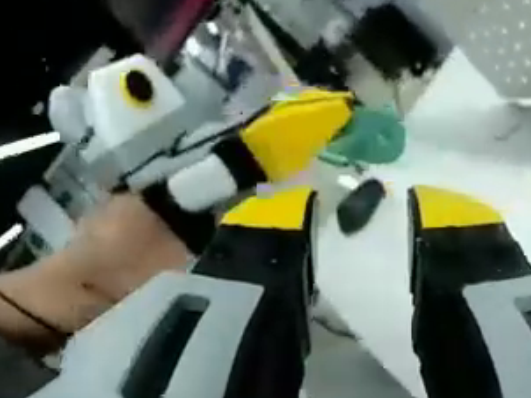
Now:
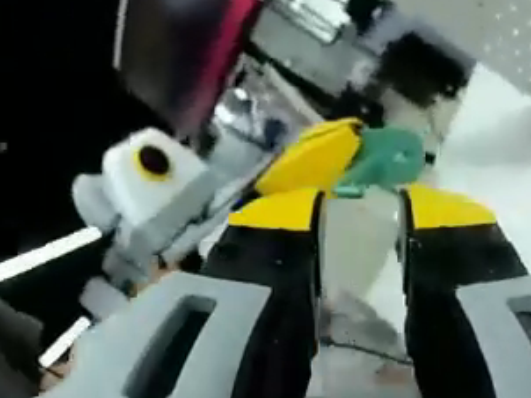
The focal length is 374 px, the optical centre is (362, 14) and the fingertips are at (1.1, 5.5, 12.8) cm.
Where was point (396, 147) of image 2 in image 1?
[381, 129]
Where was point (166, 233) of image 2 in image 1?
[135, 158]
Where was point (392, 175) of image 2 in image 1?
[373, 153]
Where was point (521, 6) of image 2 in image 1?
[514, 6]
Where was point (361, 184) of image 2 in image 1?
[342, 154]
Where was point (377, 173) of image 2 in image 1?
[359, 149]
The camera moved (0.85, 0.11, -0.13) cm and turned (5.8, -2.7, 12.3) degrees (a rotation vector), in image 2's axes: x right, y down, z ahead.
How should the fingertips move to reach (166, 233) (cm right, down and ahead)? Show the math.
Same point in image 1: (135, 158)
Lens distortion: too large to triangulate
Depth ≈ 16.3 cm
Right of the camera ≈ -11.1 cm
Down from the camera ≈ 12.3 cm
Offset = (right, down, depth) - fingertips = (-11.1, 12.3, 16.3) - (1.1, 5.5, 12.8) = (-12.2, 6.8, 3.5) cm
Between the fingers? no
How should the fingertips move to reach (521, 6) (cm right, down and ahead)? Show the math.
Same point in image 1: (514, 6)
Lens distortion: too large to triangulate
Depth ≈ 33.5 cm
Right of the camera ≈ 15.2 cm
Down from the camera ≈ -0.8 cm
Offset = (right, down, depth) - fingertips = (15.2, -0.8, 33.5) - (1.1, 5.5, 12.8) = (14.1, -6.3, 20.7) cm
Between the fingers? no
